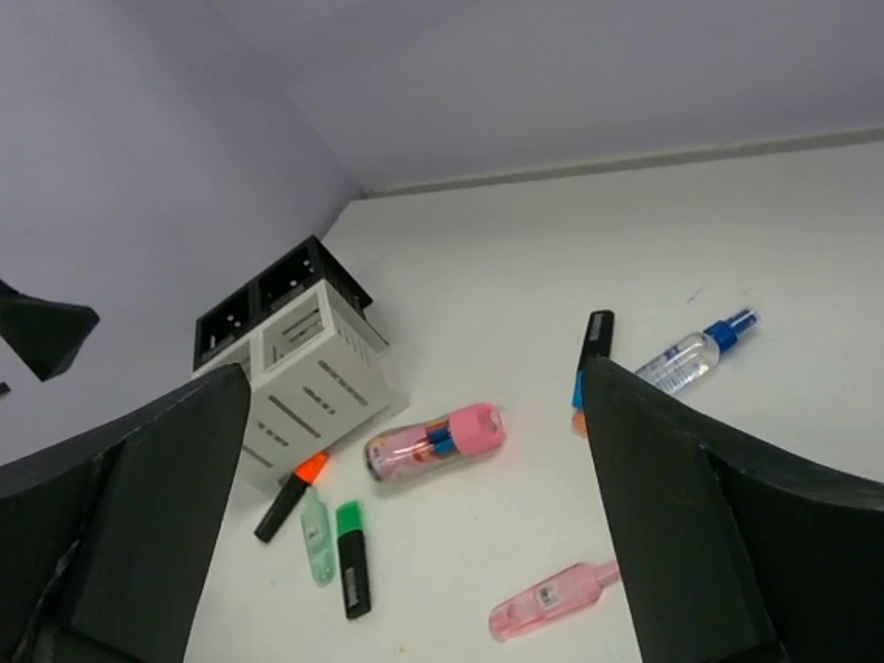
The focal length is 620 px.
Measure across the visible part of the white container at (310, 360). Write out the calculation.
Physical size ≈ 14.6 cm
Edge pixels: (260, 325), (333, 441)
Size in the image = √((333 − 260)² + (441 − 325)²) = 137 px
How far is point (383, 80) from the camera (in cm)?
86.6
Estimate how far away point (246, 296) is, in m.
0.753
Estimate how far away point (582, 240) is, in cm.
67.9
